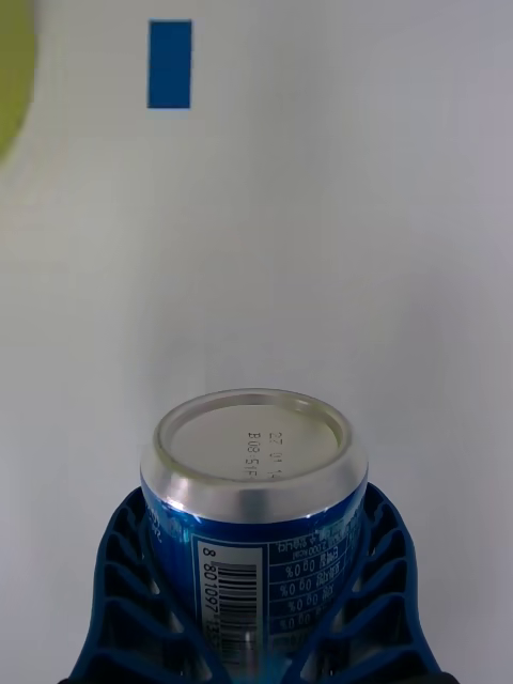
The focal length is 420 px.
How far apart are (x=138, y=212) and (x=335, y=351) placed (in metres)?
0.104

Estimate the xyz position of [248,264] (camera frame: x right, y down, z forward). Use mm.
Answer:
(-2, -34, 180)

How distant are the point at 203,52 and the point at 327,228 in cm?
9.3

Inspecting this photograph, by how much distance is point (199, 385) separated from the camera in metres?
0.182

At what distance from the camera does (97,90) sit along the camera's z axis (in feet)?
0.592

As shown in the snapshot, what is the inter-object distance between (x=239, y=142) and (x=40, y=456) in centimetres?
16.3

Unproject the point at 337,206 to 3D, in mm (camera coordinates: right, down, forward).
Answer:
(36, -59, 178)

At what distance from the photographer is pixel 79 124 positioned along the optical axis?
0.181m

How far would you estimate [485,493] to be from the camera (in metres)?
0.179

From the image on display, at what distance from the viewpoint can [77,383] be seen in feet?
0.604

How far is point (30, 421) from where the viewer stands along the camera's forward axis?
185 millimetres

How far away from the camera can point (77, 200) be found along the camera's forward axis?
0.182 metres

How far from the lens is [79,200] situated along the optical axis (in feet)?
0.597

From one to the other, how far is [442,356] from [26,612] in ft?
0.712

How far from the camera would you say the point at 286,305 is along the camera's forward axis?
0.180 meters

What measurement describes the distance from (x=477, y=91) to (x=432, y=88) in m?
0.019

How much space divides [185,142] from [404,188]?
9.6 centimetres

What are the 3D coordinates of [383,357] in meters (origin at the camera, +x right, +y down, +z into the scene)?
(0.056, 0.005, 0.179)
